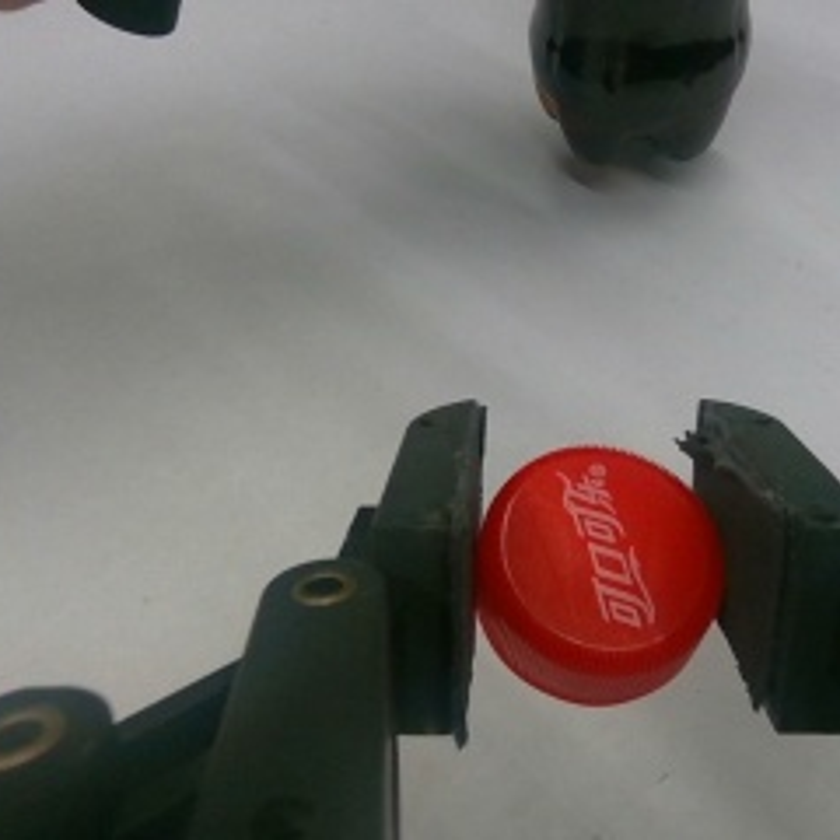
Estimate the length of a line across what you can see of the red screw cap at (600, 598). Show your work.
Real size ≈ 2.9 cm
Opposite edges: (600, 446), (600, 705)
Size in the image = 705 - 446 = 259 px
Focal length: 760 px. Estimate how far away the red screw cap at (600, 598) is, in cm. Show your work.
Depth = focal length * real size / size in the image = 760 * 2.9 / 259 = 8.5 cm
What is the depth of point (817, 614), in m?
0.075
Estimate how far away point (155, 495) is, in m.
0.192
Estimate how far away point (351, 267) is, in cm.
23.1
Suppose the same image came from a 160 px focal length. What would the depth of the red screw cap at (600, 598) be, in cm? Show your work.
Depth = focal length * real size / size in the image = 160 * 2.9 / 259 = 1.8 cm
